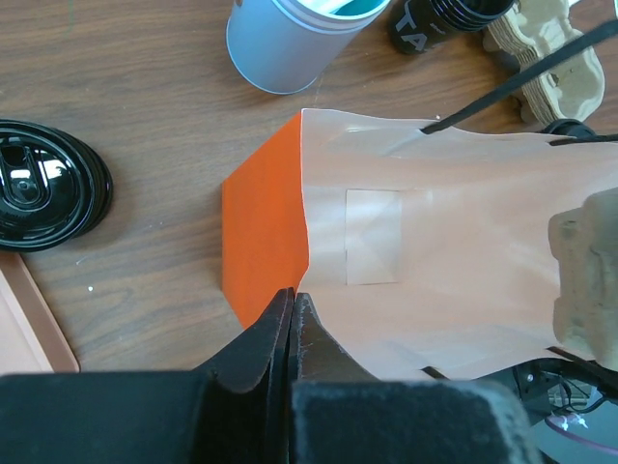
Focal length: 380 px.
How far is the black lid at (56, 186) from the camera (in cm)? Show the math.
Actual span ~ 8.1 cm
Edge pixels: (56, 130), (56, 245)
Apparent span = 245 - 130 = 115 px
Distance from the camera = focal length * actual span / apparent span = 380 * 8.1 / 115 = 26.8 cm
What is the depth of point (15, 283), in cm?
30.1
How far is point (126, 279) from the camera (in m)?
0.354
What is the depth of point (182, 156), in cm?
36.7
